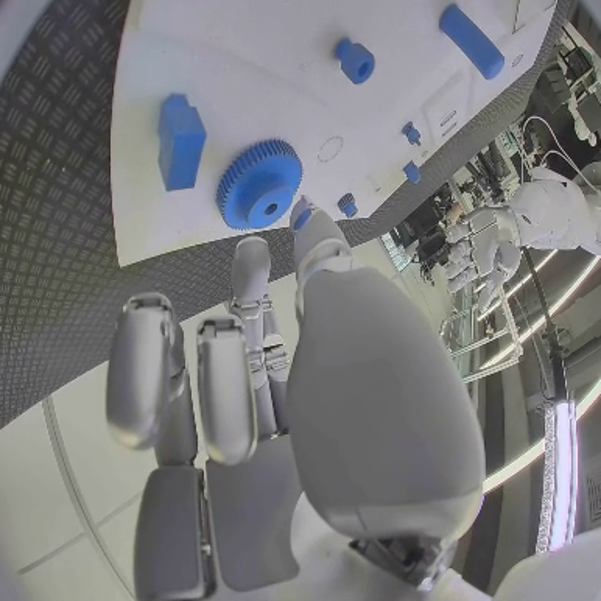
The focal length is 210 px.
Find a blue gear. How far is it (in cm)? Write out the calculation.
Pixel: (265, 179)
Edge pixels: (226, 220), (295, 151)
Span in the image = √((295 − 226)² + (220 − 151)²) = 98 px
Physical span ≈ 5.3 cm
Distance from the camera = focal length × physical span ÷ span in the image = 210 × 5.3 ÷ 98 = 11.4 cm
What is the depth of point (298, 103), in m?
0.09
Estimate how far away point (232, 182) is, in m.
0.10
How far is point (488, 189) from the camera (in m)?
0.58
